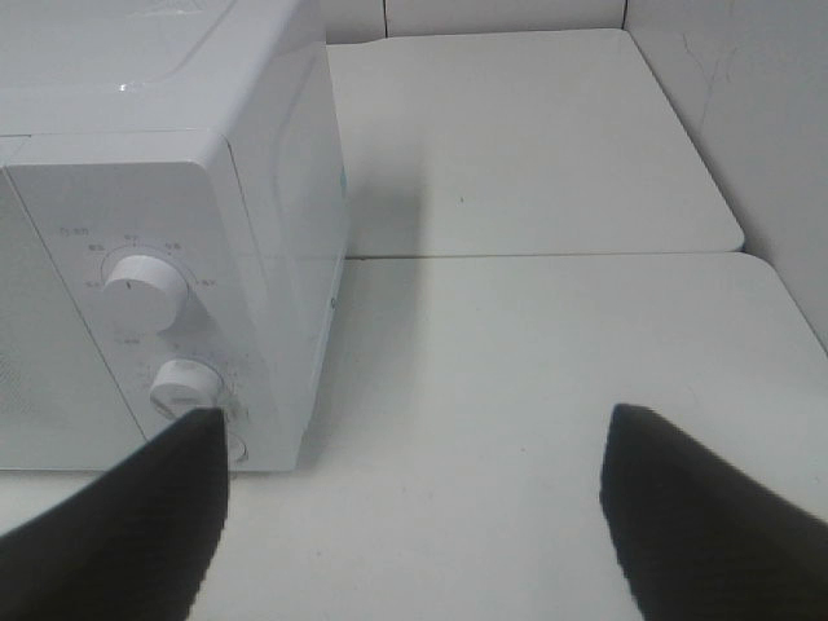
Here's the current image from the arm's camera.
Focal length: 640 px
- Would the hand remain short of the white round button at (145, 290) following a 100 mm forward move along its axis?
(A) No
(B) Yes
- B
- The white round button at (145, 290): left or right of the hand?
(A) left
(B) right
- A
